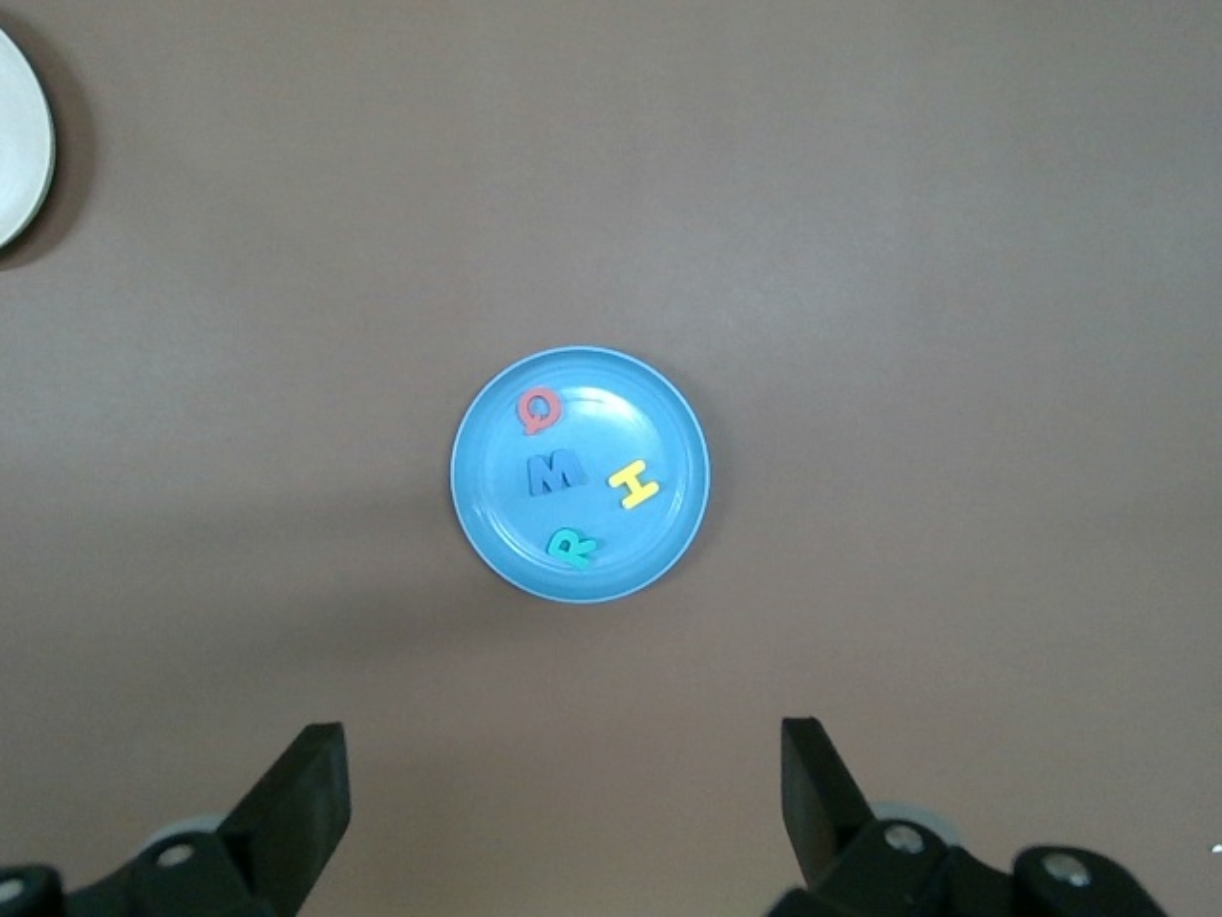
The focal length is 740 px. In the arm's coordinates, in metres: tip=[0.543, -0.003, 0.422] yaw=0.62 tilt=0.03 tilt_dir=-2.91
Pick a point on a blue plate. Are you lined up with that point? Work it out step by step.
Blue plate: pixel (579, 467)
Where the gripper would land: (610, 481)
Gap right in the picture ≈ -0.024 m
Gap up in the picture ≈ 0.012 m
Picture right, in the arm's axes = (cos(yaw), sin(yaw)) = (cos(0.62), sin(0.62)) = (0.814, 0.581)
Picture up, in the arm's axes = (-sin(yaw), cos(yaw)) = (-0.581, 0.814)
Move = gap right × picture right + gap up × picture up = -0.024 × (0.814, 0.581) + 0.012 × (-0.581, 0.814) = (-0.027, -0.004) m
New position = tip + move = (0.543, -0.003) + (-0.027, -0.004) = (0.516, -0.007) m
Length of the move = √((-0.027)² + (-0.004)²) = 0.027 m
Lined up (within 0.02 m)? 0.027 ≥ 0.02, so no
